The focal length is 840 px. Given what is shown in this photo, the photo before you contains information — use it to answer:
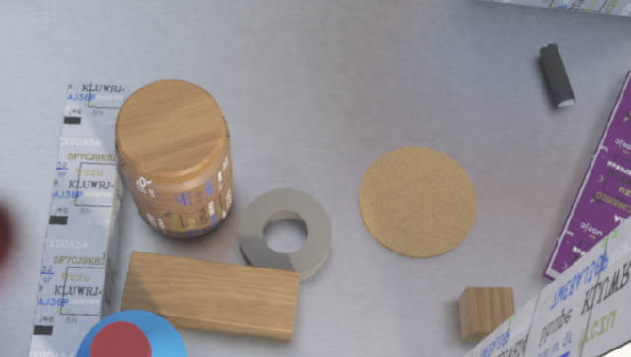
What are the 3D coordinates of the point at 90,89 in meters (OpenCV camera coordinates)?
(-0.162, -0.065, 0.602)

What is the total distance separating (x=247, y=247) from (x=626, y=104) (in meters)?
0.309

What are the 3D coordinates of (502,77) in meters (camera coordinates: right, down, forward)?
(0.148, -0.080, 0.667)

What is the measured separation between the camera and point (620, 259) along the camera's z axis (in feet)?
0.986

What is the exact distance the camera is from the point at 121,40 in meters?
0.659

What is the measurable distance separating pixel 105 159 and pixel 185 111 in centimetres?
9.9

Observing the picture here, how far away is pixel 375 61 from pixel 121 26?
0.666 ft

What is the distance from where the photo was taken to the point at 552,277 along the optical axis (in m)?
0.604

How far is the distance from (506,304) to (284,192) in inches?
6.71

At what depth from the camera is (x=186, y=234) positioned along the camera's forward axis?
58.5cm

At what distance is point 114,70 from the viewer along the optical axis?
648 mm

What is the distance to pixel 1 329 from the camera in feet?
1.856

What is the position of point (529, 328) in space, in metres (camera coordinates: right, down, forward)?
(0.101, 0.071, 0.399)

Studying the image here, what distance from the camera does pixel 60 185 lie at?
0.572 m

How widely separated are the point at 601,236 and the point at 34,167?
0.413 metres

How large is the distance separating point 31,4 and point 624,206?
481 millimetres

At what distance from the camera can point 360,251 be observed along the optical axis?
0.604 meters

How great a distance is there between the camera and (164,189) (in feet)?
1.681
